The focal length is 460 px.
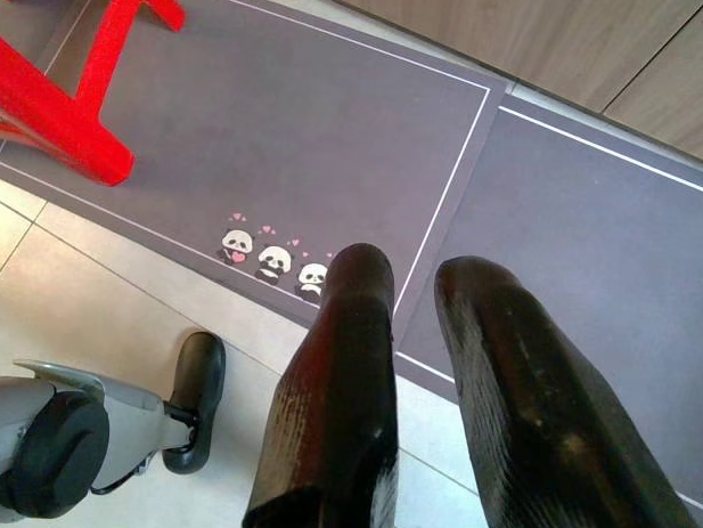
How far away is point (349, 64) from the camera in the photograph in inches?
28.02

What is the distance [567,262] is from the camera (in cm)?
63.9

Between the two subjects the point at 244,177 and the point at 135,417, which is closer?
the point at 135,417

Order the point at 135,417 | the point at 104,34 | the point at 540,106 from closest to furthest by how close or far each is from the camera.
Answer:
the point at 135,417
the point at 104,34
the point at 540,106

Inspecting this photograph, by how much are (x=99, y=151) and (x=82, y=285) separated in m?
0.205

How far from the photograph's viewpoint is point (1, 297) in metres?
0.699

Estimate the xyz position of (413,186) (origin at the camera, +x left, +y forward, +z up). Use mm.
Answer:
(-89, 668, 113)

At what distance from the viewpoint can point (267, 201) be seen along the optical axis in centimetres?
68.2

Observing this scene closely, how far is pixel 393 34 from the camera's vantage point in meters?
0.714

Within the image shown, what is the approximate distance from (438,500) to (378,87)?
0.593 meters

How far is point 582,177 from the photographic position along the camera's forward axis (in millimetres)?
655

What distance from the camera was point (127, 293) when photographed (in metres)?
0.683

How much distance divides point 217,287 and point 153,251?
0.381ft

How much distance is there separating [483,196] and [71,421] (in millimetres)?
554

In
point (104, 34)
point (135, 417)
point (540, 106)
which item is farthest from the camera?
point (540, 106)

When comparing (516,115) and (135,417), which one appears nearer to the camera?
(135,417)

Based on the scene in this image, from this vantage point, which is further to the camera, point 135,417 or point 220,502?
point 220,502

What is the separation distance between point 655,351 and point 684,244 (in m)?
0.154

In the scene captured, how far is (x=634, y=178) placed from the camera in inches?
25.57

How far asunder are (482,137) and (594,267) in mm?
242

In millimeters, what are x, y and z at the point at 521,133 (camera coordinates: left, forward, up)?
(-249, 671, 191)

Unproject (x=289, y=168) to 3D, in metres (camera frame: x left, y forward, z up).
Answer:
(0.093, 0.688, 0.144)

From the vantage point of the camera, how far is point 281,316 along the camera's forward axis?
2.157 feet
